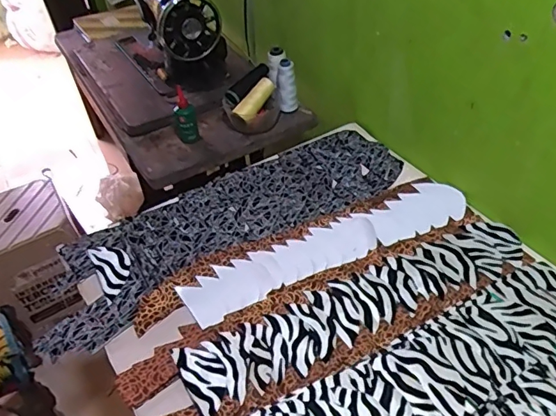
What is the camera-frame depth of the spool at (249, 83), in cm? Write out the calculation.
Edge pixels: (227, 102), (266, 64)
Physical span across the view ≈ 11.5 cm
Apparent span = √((266 - 227)² + (102 - 64)²) = 54 px
Focal length ≈ 490 px
Distance from the camera = focal length · physical span / apparent span = 490 · 11.5 / 54 = 104.4 cm
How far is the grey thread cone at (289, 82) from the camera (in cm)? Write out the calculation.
Edge pixels: (283, 58), (290, 112)
Physical span across the view ≈ 11.8 cm
Apparent span = √((290 - 283)² + (112 - 58)²) = 54 px
Distance from the camera = focal length · physical span / apparent span = 490 · 11.8 / 54 = 107.1 cm
